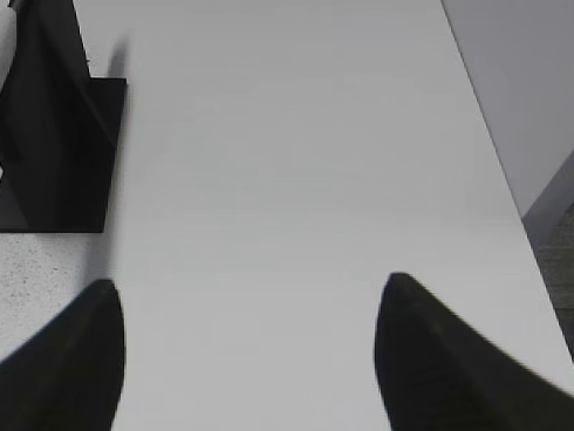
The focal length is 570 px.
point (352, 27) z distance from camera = 55.0 centimeters
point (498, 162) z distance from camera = 46.6 centimeters
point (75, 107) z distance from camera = 40.2 centimeters
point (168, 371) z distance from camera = 34.5 centimeters
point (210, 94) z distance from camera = 48.4 centimeters
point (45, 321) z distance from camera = 35.6 centimeters
